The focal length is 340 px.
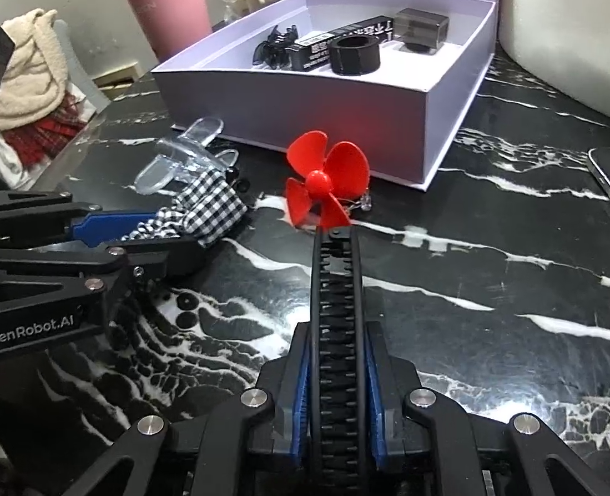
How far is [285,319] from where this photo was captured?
0.473 feet

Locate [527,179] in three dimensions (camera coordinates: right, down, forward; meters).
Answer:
(0.124, -0.038, 0.160)

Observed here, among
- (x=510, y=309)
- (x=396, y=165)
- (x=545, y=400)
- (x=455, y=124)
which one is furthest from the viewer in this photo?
(x=455, y=124)

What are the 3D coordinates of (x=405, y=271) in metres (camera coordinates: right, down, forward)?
(0.044, 0.010, 0.145)

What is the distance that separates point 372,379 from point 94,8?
46.34 inches

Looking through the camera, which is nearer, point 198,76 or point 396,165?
point 396,165

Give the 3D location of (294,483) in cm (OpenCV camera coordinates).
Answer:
(-0.6, 8.5, 10.2)

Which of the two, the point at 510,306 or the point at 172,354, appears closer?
the point at 510,306

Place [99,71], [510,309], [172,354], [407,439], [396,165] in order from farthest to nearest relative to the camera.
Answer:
[99,71], [396,165], [172,354], [510,309], [407,439]

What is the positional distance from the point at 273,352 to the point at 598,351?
0.139m

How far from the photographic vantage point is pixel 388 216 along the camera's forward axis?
6.52 inches

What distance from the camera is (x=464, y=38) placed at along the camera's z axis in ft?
0.865

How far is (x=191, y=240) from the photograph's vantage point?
0.524ft

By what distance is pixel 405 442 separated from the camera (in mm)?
65

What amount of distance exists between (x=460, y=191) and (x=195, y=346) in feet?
0.501

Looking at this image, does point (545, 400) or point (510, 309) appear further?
point (510, 309)

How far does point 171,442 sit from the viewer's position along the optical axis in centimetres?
6.6

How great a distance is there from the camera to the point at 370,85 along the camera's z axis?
5.52 inches

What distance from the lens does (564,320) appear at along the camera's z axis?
4.38 inches

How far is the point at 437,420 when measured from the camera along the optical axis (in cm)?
6.6

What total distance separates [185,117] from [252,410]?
243mm

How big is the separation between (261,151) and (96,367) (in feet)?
0.548

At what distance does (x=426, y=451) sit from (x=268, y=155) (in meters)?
0.194
